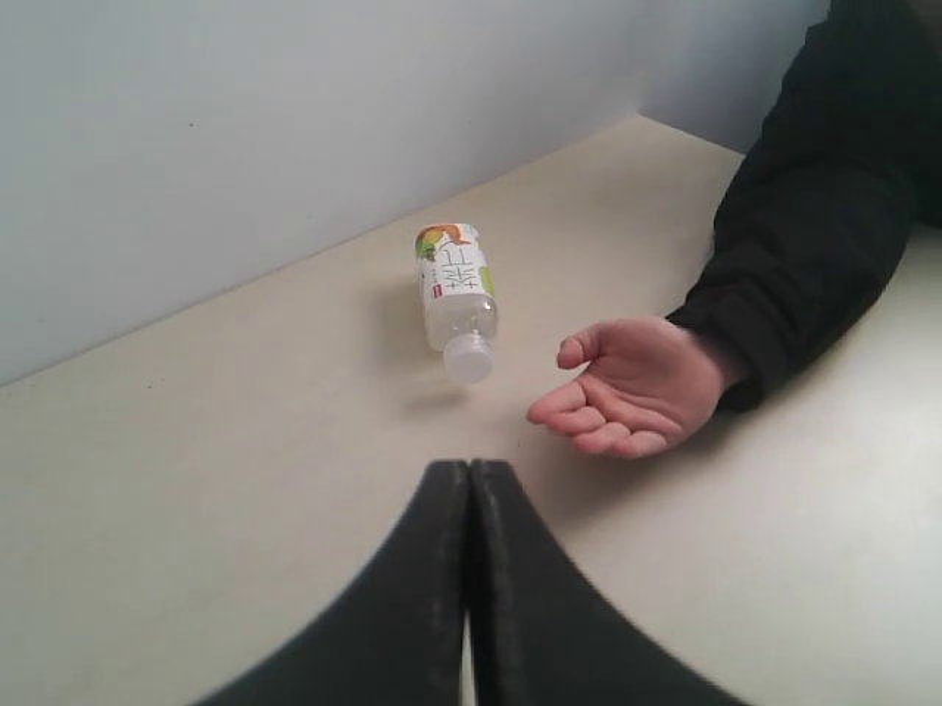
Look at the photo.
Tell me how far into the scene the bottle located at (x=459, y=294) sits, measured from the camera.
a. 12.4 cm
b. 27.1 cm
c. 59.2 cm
c.

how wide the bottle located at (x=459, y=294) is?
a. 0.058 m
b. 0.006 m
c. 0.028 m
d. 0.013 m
a.

